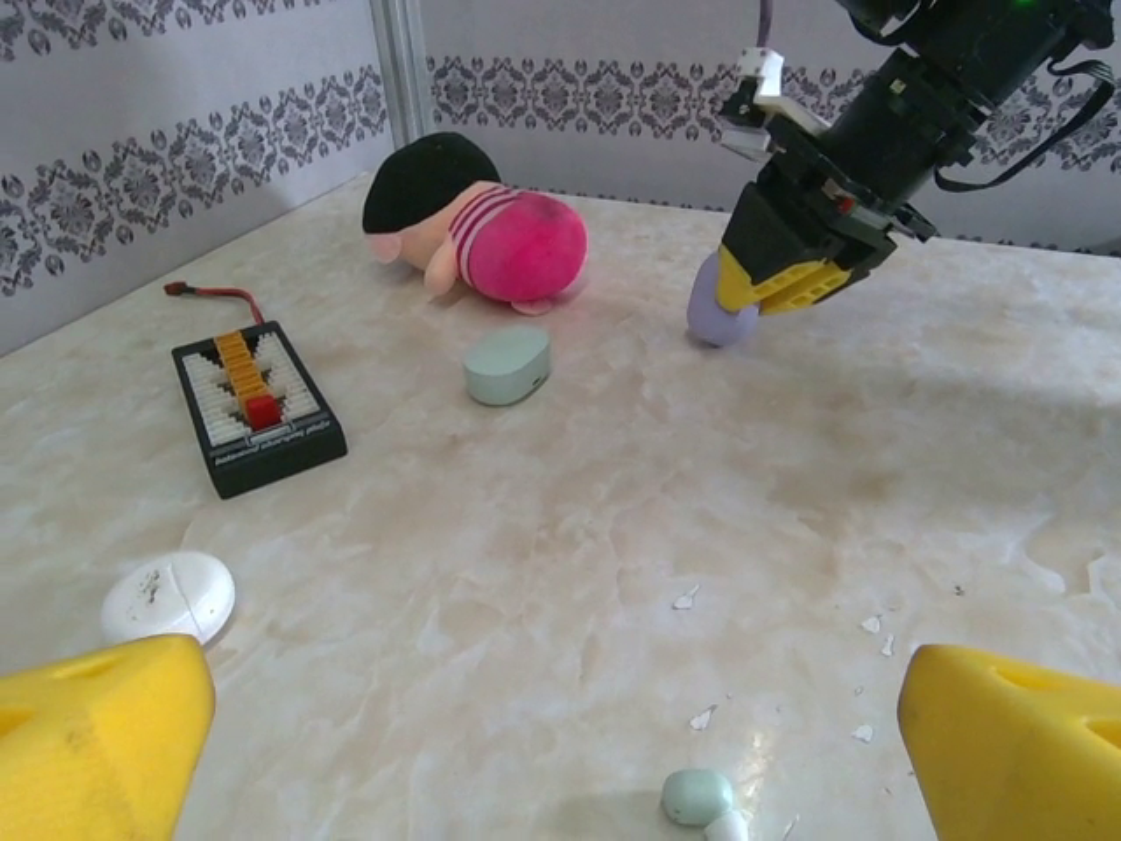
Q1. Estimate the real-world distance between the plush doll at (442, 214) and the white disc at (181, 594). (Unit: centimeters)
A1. approximately 31.7 cm

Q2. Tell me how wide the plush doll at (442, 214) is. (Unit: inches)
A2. approximately 3.5 in

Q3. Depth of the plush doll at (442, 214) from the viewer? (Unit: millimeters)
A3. approximately 490 mm

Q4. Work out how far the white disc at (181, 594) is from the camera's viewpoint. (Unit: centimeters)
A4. approximately 27.0 cm

